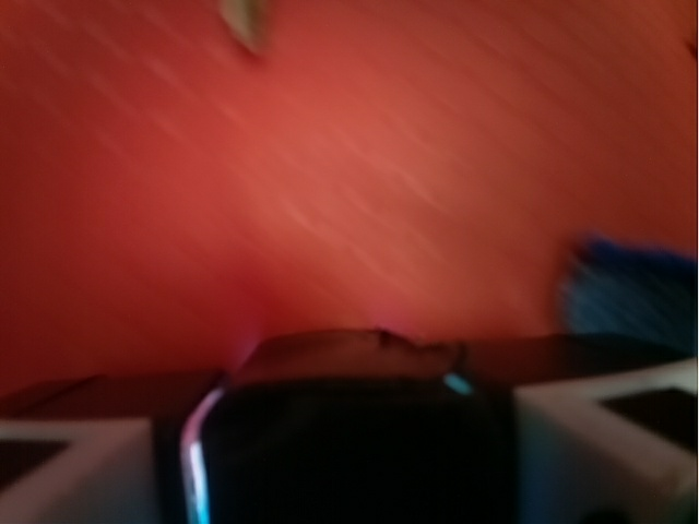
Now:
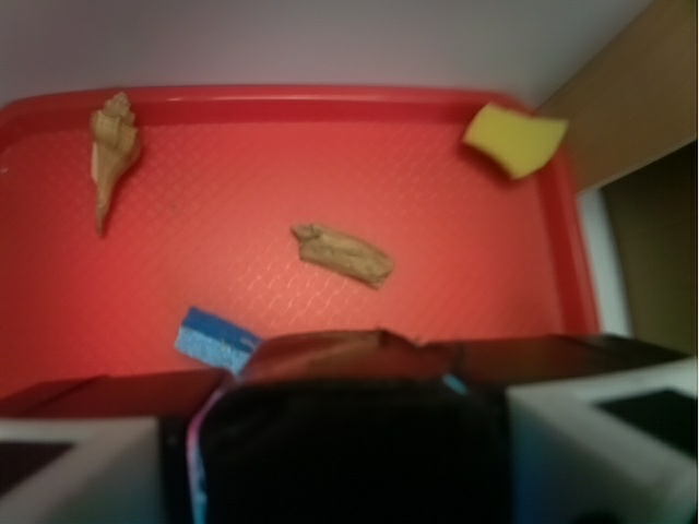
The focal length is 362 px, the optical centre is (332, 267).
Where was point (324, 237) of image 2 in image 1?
out of view
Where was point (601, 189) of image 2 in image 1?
out of view
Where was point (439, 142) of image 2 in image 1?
out of view
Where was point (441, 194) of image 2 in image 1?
out of view
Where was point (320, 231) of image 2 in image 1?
out of view
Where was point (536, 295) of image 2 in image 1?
out of view
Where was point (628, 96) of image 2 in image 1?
out of view
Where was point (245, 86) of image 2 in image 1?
out of view
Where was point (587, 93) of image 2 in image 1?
out of view
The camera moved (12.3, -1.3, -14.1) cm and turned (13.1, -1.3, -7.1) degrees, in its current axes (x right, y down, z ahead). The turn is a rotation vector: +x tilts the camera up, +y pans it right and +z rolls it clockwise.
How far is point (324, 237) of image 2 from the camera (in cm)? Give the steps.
Match in image 1: out of view, so can't triangulate
Depth by eye ~ 21.7 cm
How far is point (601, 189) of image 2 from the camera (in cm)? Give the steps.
Match in image 1: out of view, so can't triangulate
Depth by eye ~ 26.3 cm
